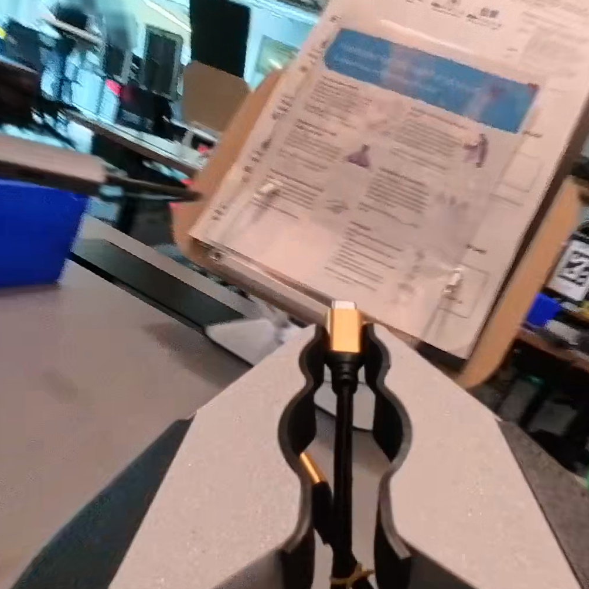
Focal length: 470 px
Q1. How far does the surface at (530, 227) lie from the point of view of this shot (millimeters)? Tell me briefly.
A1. 417 mm, roughly.

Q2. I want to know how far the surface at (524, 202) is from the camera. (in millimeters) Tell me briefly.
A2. 425 mm or so.

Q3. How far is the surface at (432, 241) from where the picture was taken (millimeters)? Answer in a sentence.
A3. I'd estimate 430 mm.

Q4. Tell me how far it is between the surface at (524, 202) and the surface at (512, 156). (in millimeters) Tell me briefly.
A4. Somewhere around 48 mm.

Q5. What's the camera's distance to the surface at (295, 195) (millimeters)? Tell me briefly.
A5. Around 474 mm.

